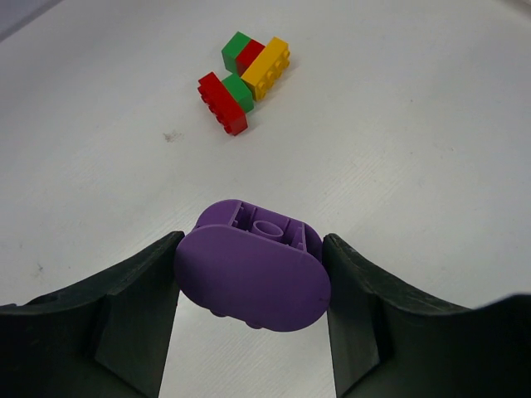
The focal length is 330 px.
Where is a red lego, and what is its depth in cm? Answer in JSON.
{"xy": [229, 114], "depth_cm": 33.0}
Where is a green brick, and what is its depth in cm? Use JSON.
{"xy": [241, 41], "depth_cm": 35.3}
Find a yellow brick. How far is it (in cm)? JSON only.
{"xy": [266, 68], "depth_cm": 34.1}
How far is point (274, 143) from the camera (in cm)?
35.3
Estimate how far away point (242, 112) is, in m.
0.330
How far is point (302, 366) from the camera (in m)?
0.294
